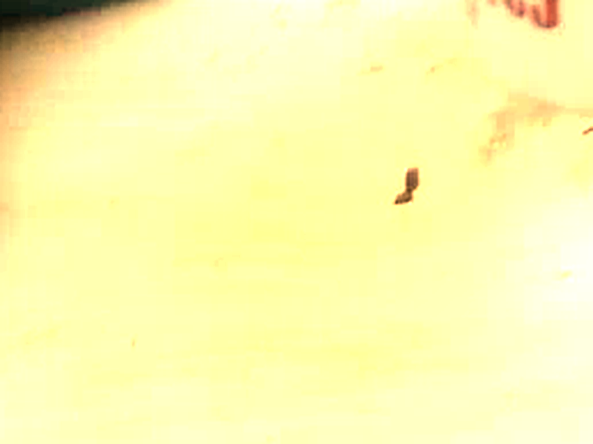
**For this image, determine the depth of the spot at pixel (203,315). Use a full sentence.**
From the viewpoint of this photo, the spot at pixel (203,315) is 15.0 in away.

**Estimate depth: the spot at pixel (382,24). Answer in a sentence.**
The distance from the camera to the spot at pixel (382,24) comes out to 17.2 in.

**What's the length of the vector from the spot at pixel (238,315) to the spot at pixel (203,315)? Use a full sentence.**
A string stretched from the spot at pixel (238,315) to the spot at pixel (203,315) would measure 0.4 in.

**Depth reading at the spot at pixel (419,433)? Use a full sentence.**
The image puts the spot at pixel (419,433) at a depth of 13.6 in.

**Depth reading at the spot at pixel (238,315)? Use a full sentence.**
The depth at the spot at pixel (238,315) is 14.9 in.

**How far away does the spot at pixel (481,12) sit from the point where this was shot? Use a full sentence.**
The camera is separated from the spot at pixel (481,12) by 15.4 in.

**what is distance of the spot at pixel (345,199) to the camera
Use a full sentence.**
From where the picture was taken, the spot at pixel (345,199) is about 15.6 in away.

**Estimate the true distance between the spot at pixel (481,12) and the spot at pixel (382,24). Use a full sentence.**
Between the spot at pixel (481,12) and the spot at pixel (382,24), the distance is 2.0 in.

